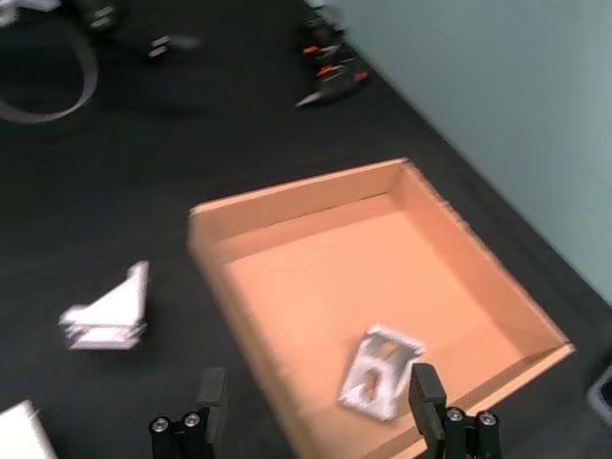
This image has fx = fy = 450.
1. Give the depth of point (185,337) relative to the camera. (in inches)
11.5
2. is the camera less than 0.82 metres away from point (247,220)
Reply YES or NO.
YES
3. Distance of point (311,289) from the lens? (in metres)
0.341
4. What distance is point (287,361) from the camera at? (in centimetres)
29.9
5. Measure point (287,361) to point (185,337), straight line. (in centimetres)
6.8
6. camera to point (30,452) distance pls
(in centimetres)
19.7
